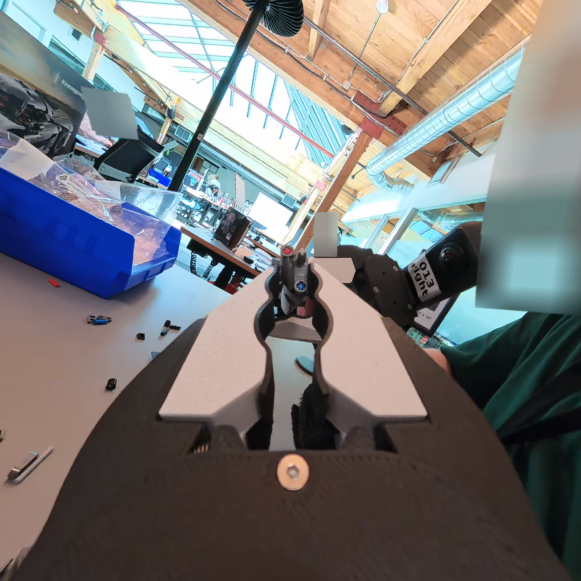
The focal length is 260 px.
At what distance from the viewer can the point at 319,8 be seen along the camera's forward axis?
109.72 inches

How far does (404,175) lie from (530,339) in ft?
17.450

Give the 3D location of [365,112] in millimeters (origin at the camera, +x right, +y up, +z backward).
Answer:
(1082, 2551, -3702)

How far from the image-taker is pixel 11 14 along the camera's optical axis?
4.541 m

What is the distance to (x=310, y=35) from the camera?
317.2cm

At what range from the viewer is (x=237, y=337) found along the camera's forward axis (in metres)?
0.086

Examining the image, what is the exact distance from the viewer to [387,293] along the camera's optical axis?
23.3 centimetres

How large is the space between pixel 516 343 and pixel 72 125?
34.42 inches

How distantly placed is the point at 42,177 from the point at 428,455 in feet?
1.523

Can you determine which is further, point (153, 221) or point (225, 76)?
point (225, 76)

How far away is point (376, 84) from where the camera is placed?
3.671m

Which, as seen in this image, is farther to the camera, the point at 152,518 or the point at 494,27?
the point at 494,27

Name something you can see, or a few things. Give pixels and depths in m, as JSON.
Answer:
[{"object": "pale worktop", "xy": [38, 369], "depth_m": 0.220}, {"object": "blue bin", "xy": [88, 249], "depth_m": 0.335}]

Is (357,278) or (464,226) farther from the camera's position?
(357,278)

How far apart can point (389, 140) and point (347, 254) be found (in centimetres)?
450.9

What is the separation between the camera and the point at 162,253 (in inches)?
19.73

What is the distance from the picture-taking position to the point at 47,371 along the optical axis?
0.728 feet

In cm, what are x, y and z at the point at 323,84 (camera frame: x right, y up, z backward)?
(48.4, 295.1, -372.8)
